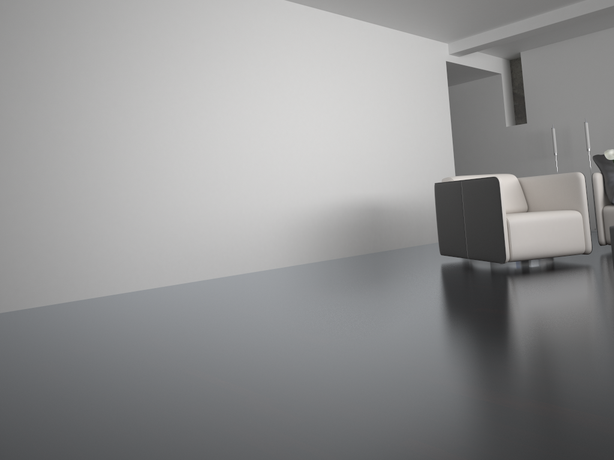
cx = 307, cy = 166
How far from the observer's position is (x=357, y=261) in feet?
15.8

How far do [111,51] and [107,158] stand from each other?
79 cm

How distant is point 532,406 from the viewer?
1.33 meters

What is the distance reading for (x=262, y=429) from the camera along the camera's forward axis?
4.27 ft

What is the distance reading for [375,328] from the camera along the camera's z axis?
88.6 inches

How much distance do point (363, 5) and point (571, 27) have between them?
2921 millimetres

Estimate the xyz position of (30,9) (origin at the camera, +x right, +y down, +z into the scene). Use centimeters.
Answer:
(-184, -105, 352)

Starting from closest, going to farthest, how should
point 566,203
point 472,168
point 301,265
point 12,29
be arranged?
1. point 12,29
2. point 566,203
3. point 301,265
4. point 472,168

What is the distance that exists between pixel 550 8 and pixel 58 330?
18.3ft

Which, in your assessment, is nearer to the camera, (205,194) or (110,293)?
(110,293)

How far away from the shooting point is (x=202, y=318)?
268cm

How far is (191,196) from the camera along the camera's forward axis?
4180 mm

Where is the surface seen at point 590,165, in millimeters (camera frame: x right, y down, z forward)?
(3473, -21, 6471)

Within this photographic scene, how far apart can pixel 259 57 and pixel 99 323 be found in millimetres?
2781

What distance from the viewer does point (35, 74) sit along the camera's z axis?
3503mm

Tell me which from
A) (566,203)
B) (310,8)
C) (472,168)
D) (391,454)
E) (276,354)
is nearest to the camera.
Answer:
(391,454)

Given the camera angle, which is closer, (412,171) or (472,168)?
(412,171)

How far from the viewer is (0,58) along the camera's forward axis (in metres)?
3.38

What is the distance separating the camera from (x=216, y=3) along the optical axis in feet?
14.8

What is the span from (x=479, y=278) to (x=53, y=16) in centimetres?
336

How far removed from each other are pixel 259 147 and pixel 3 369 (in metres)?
2.94

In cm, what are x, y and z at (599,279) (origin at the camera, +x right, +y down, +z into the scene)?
(171, 66, 310)

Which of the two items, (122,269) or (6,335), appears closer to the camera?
(6,335)
